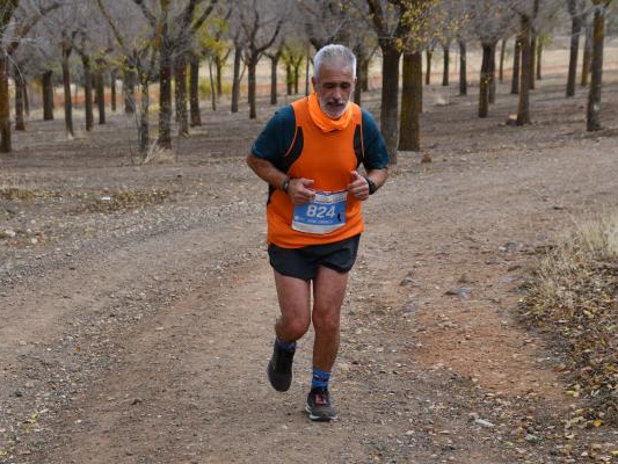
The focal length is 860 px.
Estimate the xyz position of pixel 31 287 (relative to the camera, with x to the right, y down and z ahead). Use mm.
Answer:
(-2570, 511, 8026)

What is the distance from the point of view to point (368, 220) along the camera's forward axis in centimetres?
1093

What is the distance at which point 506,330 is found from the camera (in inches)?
253

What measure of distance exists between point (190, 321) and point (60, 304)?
1.38m

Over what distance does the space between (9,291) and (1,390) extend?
2528 mm

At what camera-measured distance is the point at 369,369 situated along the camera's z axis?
5699mm

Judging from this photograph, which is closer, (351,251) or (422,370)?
(351,251)

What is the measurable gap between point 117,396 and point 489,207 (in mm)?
6899

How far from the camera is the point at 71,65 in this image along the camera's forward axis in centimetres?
4535

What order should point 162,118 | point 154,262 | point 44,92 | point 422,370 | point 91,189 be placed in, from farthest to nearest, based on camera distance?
point 44,92
point 162,118
point 91,189
point 154,262
point 422,370

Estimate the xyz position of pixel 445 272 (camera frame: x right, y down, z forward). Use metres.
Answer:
(1.30, 0.38, 8.16)

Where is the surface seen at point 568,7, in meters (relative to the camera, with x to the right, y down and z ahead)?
(8.29, -7.16, 27.43)

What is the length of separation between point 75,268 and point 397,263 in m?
3.24

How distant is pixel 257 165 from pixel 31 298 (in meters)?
4.14

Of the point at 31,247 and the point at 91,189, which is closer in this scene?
the point at 31,247

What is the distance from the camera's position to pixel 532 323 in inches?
254

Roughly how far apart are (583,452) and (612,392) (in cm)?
78

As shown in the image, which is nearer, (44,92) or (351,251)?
(351,251)

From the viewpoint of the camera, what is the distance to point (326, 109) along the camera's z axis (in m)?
4.12

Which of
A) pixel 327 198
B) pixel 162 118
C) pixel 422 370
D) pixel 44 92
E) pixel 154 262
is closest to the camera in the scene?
pixel 327 198

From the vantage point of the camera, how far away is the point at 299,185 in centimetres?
411

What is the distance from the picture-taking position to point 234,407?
4872 millimetres

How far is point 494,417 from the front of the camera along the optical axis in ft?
16.2
